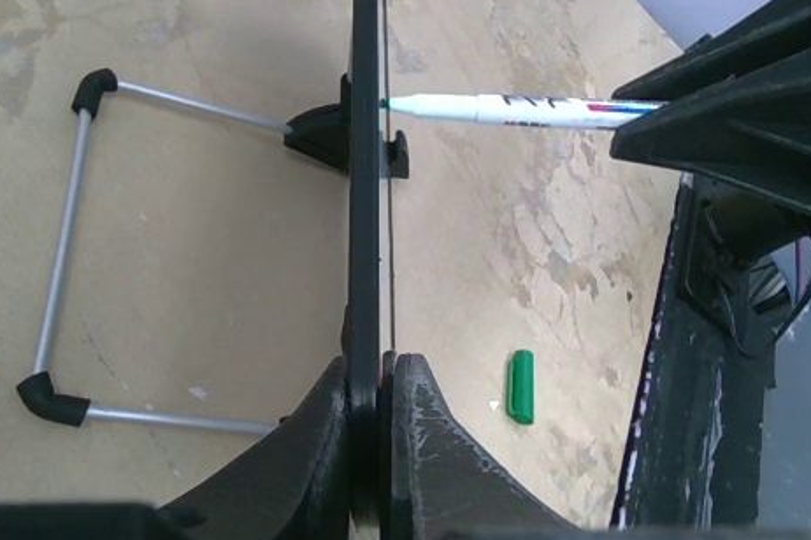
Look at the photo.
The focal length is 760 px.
Does the TCP fall short of the green marker at 523,362 after 10 cm along its heading?
Yes
Lateral shift needed to align the end effector with the green marker at 523,362 (cm)?
right by 6
